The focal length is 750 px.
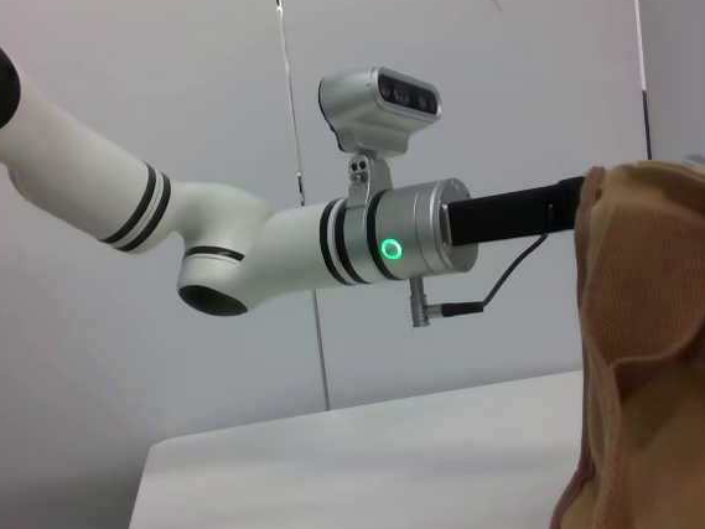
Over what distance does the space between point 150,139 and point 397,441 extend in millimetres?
398

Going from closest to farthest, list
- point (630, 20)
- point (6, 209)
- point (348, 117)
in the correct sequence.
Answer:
point (348, 117) → point (6, 209) → point (630, 20)

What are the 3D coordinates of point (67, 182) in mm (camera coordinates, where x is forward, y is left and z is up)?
(477, 180, 52)

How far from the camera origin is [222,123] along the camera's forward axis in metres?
0.79

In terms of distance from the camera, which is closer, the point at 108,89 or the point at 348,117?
the point at 348,117

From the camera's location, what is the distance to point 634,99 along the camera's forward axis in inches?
34.61

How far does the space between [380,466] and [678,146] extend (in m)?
0.50

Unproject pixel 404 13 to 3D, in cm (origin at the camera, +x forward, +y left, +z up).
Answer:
(81.8, -5.7, 27.4)

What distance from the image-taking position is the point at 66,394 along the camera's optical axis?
31.10 inches

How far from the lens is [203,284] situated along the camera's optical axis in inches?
21.06

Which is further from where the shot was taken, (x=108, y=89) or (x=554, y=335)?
(x=554, y=335)

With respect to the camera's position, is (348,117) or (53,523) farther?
(53,523)

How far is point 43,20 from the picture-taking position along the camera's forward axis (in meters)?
0.75

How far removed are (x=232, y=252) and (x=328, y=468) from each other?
261 mm

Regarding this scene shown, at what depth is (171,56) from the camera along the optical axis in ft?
2.54

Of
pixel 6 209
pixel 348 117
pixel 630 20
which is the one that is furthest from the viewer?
pixel 630 20

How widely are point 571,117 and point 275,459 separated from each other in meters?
0.50

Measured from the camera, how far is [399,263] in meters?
0.47

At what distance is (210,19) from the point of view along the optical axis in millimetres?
779

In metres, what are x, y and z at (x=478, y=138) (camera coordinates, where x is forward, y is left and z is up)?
(0.847, -0.143, 0.143)

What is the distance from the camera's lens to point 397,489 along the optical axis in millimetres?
638

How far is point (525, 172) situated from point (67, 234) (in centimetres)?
50.4

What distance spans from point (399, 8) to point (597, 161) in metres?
0.29
